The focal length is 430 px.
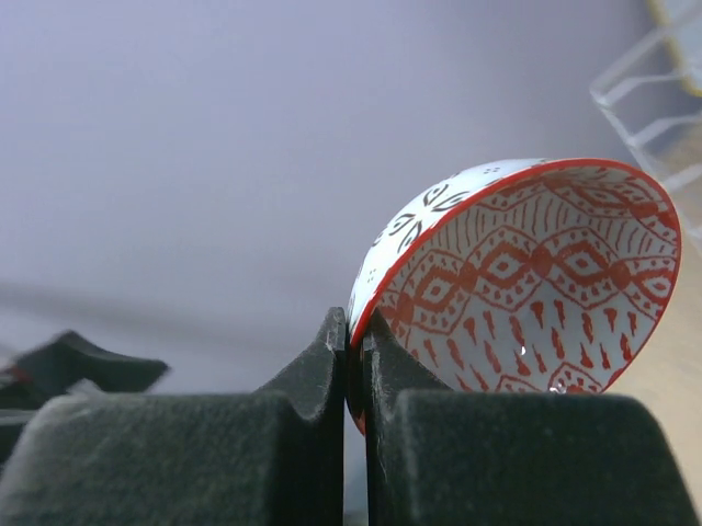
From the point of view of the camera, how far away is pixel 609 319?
0.554 ft

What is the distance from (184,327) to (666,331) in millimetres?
600

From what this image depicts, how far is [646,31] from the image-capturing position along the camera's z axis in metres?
0.49

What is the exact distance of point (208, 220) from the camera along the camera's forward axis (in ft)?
1.87

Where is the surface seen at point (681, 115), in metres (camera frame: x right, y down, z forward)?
(0.402, -0.190, 0.528)

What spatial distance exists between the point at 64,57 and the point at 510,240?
21.64 inches

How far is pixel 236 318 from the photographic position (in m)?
0.64

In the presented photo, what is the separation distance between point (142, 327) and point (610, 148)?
69.2 cm

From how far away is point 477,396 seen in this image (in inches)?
1.37

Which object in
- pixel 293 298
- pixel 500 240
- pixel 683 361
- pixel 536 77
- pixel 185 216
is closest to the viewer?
pixel 500 240

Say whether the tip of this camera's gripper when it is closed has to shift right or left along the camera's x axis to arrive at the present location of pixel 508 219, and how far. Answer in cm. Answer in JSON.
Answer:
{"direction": "right", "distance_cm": 6.0}

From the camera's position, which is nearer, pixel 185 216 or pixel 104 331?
pixel 185 216

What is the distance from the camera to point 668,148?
0.54 meters

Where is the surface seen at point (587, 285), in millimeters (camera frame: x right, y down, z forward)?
(92, 7, 171)

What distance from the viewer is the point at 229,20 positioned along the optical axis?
473mm

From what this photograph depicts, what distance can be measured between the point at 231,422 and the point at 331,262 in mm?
573

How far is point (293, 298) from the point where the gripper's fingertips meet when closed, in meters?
0.49

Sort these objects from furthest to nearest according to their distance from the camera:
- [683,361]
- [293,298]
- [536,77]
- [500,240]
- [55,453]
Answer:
[293,298]
[536,77]
[683,361]
[500,240]
[55,453]

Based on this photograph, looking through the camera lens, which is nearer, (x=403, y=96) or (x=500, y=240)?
(x=500, y=240)

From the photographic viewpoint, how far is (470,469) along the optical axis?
0.03 metres

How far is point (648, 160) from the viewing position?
548 millimetres

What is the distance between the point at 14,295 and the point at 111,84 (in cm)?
33.5

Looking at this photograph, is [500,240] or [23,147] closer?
[500,240]

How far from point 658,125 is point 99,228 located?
0.73 meters

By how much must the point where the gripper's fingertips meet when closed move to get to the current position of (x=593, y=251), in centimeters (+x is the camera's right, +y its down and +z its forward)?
(9.3, -2.3, 1.7)

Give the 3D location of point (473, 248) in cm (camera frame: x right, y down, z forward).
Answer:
(4.6, -0.8, 17.3)

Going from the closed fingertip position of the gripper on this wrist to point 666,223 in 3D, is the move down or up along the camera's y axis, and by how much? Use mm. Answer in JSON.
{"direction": "up", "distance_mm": 32}
